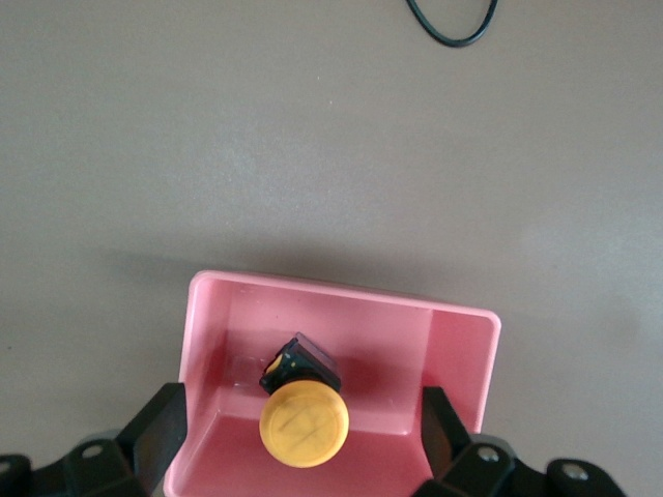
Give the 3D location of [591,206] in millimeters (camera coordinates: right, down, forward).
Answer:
(170, -29, 263)

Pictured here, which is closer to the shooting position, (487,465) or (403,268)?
(487,465)

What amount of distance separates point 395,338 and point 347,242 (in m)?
0.07

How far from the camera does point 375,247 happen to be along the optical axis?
0.25 metres

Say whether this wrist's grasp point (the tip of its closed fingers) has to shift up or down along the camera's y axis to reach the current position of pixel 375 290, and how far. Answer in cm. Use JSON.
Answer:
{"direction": "up", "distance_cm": 3.5}

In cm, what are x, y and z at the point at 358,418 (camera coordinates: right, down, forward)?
(1.6, 10.9, 25.7)

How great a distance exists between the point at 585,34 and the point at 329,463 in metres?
0.31

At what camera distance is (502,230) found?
0.26 meters

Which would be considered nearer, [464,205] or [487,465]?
[487,465]

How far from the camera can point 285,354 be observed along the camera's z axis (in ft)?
0.70

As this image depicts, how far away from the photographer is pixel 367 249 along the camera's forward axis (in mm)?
251

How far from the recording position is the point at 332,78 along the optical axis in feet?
0.79

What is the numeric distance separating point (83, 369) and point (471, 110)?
0.29 metres

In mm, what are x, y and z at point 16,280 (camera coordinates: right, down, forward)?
(-186, 18, 232)

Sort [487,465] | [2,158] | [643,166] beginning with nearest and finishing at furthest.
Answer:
[487,465], [2,158], [643,166]

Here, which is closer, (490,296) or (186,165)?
(186,165)

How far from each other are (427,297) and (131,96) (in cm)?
21.6

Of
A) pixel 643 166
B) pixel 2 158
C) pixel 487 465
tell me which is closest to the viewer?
pixel 487 465

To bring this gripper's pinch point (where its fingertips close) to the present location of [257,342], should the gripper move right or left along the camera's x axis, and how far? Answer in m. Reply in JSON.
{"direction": "left", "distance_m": 0.036}

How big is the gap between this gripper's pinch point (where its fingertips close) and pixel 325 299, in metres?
0.09

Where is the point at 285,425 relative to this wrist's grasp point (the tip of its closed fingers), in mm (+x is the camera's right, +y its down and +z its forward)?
(-10, 16, 8)

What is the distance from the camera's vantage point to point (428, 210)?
0.25 meters

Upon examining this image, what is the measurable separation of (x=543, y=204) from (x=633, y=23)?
0.13 m

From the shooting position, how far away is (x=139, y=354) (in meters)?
0.24

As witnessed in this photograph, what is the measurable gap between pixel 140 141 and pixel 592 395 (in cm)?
33.5

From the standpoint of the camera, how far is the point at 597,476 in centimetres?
9.4

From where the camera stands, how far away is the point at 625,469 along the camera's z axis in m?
0.28
